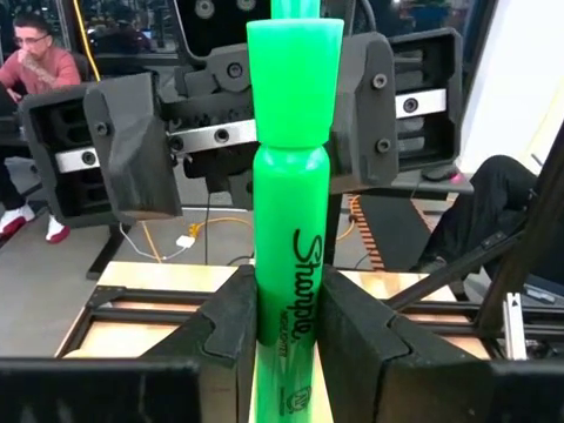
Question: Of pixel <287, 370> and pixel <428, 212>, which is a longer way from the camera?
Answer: pixel <428, 212>

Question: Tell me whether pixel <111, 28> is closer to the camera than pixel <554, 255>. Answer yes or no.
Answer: no

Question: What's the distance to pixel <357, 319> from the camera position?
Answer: about 7.2 cm

